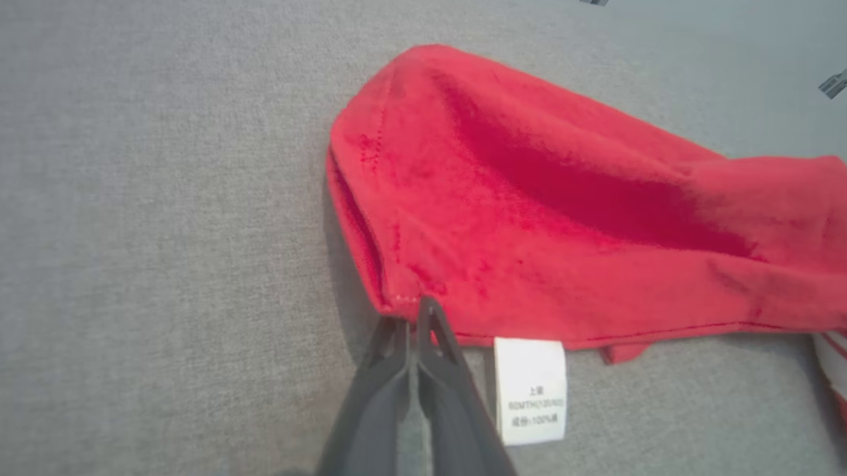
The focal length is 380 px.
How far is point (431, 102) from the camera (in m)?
0.14
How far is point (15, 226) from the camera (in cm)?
10.6
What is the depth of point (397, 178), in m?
0.14
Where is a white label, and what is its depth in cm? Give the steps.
Location: (529, 391)
Edge pixels: (529, 340), (532, 443)
Apparent span = √((532 − 529)² + (443 − 340)²) = 103 px
Physical span ≈ 3.3 cm
Depth = focal length × physical span ÷ apparent span = 380 × 3.3 ÷ 103 = 12.2 cm
